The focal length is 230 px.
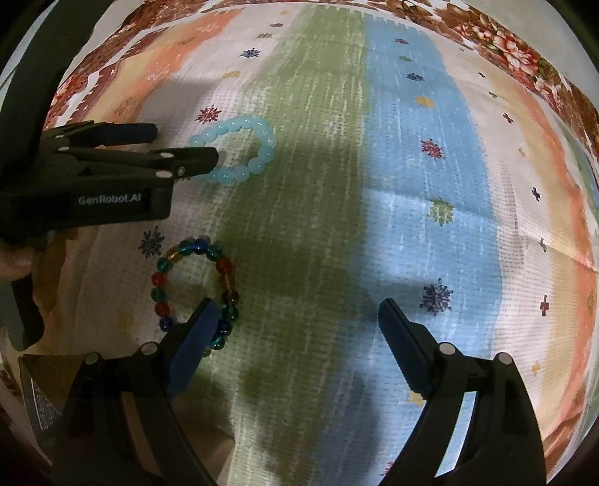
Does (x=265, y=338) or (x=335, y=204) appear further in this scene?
(x=335, y=204)

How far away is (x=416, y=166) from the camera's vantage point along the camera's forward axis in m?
0.147

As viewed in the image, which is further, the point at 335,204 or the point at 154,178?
the point at 335,204

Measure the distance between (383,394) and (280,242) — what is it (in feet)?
0.358

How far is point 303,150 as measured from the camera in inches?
5.98

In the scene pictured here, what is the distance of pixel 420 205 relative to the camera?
0.453 ft

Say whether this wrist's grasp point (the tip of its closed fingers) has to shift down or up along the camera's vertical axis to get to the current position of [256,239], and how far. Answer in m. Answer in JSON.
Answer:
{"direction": "up", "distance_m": 0.038}

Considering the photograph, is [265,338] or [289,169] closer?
[265,338]

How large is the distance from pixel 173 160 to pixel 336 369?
0.140 meters

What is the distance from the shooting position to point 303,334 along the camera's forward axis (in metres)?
0.117

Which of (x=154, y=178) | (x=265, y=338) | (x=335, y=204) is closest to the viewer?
(x=154, y=178)

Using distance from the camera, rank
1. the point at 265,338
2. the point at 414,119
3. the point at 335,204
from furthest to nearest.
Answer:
the point at 414,119 → the point at 335,204 → the point at 265,338

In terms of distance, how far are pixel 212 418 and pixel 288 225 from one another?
0.428ft

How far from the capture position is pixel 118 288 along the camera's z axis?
0.122 m

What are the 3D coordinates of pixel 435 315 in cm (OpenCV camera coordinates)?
(8.3, 4.5, 11.8)

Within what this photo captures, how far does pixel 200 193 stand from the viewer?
142mm

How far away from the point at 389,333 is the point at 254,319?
0.234 feet

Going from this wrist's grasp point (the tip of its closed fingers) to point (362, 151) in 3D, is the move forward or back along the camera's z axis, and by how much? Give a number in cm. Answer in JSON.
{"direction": "forward", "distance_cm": 2.2}

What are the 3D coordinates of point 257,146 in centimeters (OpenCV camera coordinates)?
(-3.0, -6.8, 15.3)

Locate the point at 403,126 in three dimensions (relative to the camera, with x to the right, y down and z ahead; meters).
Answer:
(0.086, -0.096, 0.159)

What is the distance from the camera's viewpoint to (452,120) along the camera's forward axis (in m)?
0.163

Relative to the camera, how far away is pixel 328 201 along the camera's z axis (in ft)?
0.459

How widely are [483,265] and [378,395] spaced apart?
11.4cm

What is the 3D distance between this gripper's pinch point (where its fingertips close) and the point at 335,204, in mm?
64

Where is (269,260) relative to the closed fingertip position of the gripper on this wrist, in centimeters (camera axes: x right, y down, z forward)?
(-1.8, -2.6, 0.0)

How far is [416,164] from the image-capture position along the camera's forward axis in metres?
0.148

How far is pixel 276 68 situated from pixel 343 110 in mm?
92
